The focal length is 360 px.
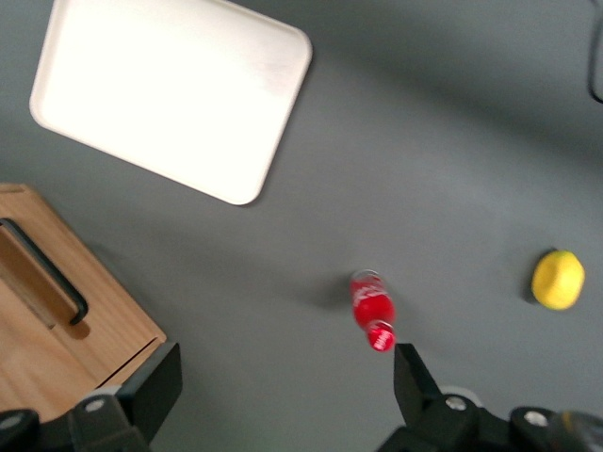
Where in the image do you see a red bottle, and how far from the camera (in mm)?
(372, 308), 430 mm

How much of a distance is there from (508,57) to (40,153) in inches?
28.50

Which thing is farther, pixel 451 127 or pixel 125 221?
pixel 125 221

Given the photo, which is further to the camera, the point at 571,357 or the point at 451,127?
the point at 571,357

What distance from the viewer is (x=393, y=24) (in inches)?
20.11

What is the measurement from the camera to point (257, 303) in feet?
1.93

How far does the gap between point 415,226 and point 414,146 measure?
4.70 inches

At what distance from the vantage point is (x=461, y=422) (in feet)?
0.29

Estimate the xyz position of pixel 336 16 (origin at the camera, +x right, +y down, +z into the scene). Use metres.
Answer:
(0.044, -0.299, 0.514)

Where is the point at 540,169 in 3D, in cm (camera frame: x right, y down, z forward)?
(34.2, -8.4, 52.5)

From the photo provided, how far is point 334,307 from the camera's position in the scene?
0.58m

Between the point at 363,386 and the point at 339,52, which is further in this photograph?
the point at 363,386

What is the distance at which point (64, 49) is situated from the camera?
548mm

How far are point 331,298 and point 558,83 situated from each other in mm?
452

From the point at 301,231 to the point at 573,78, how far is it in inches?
17.41

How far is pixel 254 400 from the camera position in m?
0.61

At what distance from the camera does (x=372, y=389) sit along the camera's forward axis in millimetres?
596

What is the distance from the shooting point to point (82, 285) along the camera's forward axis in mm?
526
